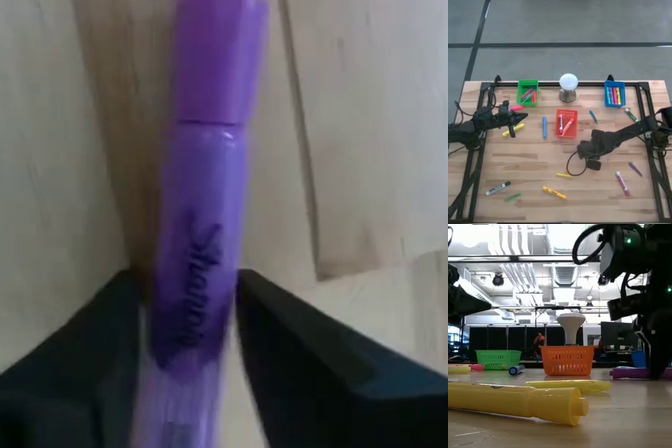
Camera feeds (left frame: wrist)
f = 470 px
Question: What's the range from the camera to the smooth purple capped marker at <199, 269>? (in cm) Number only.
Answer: 9.4

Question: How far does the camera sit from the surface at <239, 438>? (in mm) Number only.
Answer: 131

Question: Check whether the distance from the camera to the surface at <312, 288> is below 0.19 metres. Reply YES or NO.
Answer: YES

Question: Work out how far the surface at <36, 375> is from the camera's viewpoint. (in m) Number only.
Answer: 0.059

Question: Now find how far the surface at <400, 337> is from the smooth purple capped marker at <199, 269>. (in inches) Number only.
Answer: 2.8

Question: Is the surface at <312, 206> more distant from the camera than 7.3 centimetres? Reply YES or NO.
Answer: YES

